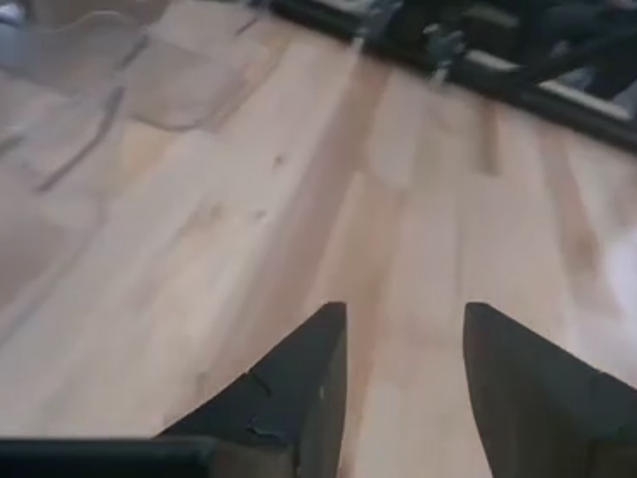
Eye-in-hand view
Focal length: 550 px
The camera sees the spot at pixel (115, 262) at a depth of 12.0 inches.
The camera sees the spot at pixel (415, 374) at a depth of 11.8 inches.
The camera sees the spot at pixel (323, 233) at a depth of 14.8 inches.
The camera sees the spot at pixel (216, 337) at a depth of 11.2 inches.
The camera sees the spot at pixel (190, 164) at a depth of 15.6 inches.
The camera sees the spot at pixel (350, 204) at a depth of 16.3 inches.
